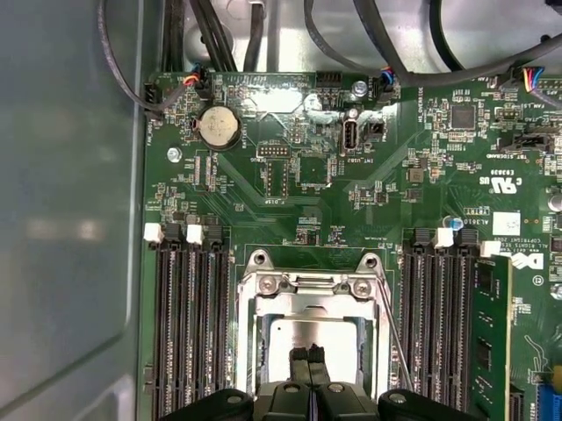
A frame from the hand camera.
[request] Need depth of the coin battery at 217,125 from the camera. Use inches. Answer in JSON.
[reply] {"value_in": 7}
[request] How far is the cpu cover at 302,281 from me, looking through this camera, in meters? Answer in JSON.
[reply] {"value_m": 0.17}
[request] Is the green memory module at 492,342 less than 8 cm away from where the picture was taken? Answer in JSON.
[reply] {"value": false}
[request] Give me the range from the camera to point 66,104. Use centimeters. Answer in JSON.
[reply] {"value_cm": 13}
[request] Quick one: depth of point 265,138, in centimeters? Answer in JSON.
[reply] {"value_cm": 18}
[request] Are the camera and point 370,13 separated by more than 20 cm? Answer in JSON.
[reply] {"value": false}
